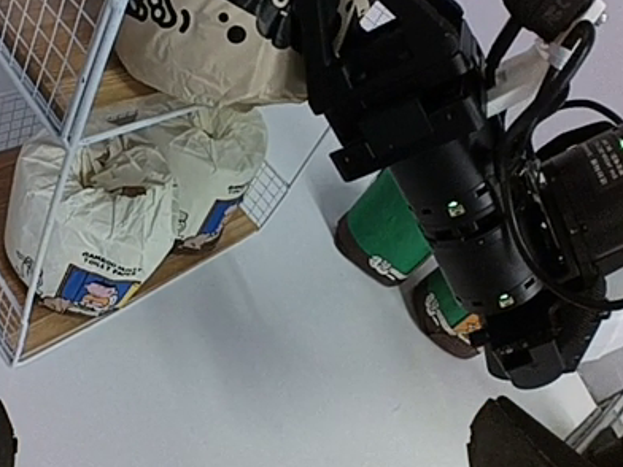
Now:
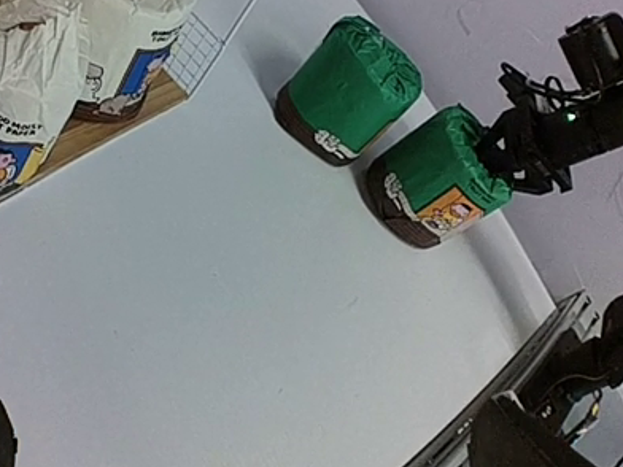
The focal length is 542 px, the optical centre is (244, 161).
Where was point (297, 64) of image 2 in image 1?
[355, 197]
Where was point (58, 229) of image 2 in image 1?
[147, 343]
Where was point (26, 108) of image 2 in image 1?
[130, 257]
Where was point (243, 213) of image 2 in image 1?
[303, 331]
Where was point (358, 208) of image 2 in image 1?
[406, 323]
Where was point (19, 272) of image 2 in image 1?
[115, 377]
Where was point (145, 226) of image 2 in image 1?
[219, 342]
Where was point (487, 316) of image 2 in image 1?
hidden
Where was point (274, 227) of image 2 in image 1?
[329, 343]
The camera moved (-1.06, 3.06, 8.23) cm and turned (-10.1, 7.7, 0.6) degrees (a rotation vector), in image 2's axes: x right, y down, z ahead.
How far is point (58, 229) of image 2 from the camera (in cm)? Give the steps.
Same point in image 1: (147, 343)
Lens distortion: too large to triangulate
Depth by eye ≈ 35.9 cm
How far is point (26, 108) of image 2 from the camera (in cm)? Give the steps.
Same point in image 1: (130, 257)
Lens distortion: too large to triangulate
Depth by eye ≈ 26.1 cm
